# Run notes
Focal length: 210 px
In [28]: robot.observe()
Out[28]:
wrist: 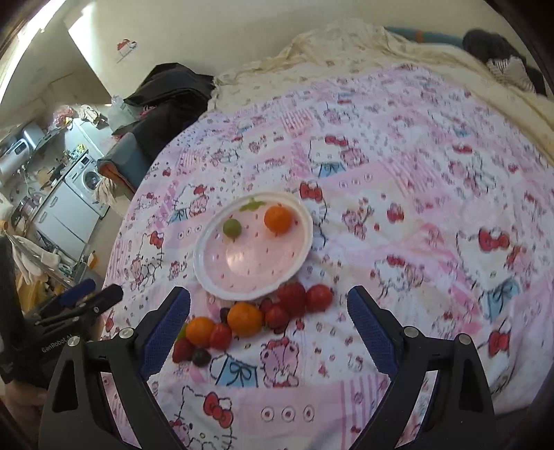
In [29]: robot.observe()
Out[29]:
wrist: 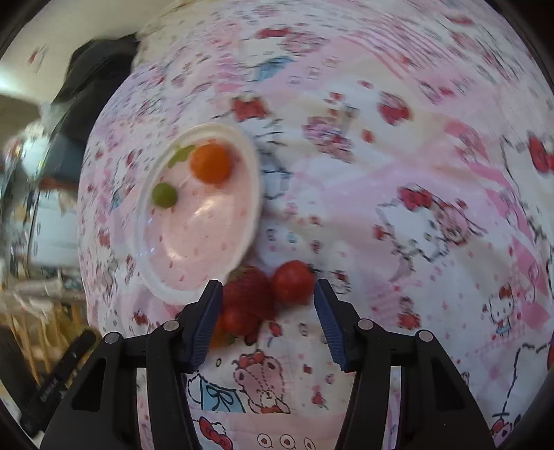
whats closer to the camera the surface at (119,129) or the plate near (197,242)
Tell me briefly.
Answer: The nearer one is the plate near (197,242).
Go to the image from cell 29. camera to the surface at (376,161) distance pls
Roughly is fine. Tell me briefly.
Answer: Roughly 14 centimeters from the viewpoint.
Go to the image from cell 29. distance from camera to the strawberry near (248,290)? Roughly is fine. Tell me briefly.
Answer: Roughly 14 centimeters.
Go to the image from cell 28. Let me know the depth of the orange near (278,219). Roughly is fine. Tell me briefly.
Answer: I'd estimate 32 centimeters.
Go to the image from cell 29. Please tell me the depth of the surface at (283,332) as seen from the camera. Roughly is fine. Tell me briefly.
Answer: It's 15 centimeters away.
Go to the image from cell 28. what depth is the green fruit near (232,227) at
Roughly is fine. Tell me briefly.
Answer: That's 36 centimeters.
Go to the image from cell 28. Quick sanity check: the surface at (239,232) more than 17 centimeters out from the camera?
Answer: yes
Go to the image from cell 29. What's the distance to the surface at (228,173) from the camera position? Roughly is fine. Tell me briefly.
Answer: I'd estimate 20 centimeters.
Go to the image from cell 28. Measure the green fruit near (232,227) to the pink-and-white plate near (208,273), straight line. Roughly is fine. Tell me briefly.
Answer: Looks like 9 centimeters.
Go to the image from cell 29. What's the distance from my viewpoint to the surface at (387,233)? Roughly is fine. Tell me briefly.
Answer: Close to 12 centimeters.
